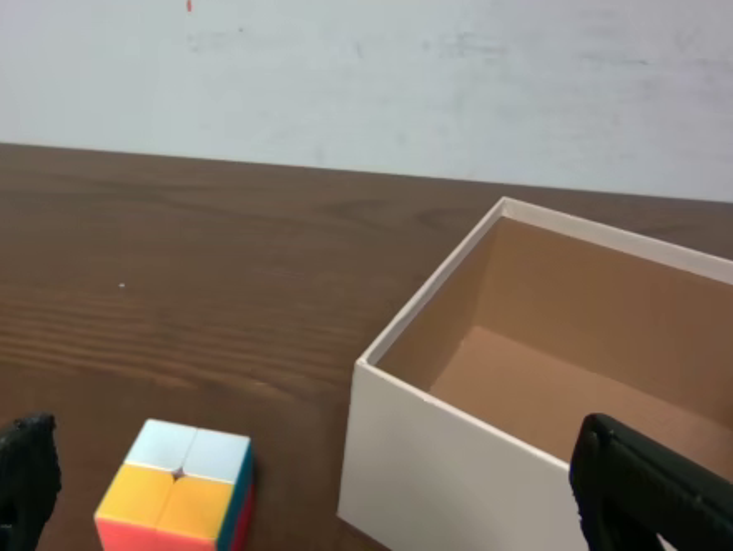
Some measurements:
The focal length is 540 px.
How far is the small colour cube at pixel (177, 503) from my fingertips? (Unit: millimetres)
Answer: 140
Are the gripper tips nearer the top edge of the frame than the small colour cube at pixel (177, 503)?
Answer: yes
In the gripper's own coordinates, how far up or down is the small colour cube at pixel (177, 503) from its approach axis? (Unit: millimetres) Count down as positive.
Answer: 107
